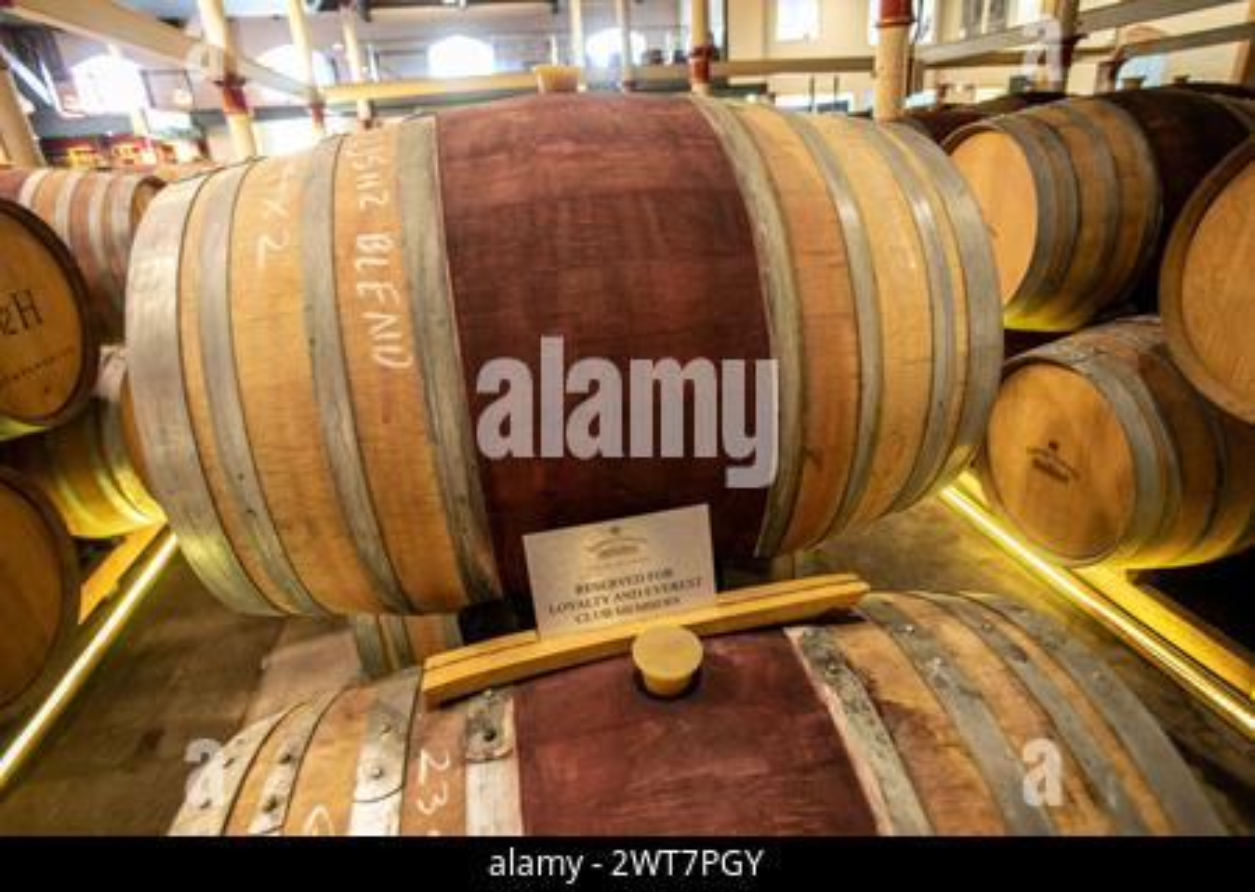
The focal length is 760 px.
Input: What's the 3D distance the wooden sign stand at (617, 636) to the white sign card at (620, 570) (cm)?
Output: 6.7 centimetres.
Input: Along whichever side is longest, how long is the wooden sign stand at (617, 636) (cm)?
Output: 44.3 centimetres.
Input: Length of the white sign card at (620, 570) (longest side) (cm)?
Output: 18.5 centimetres.
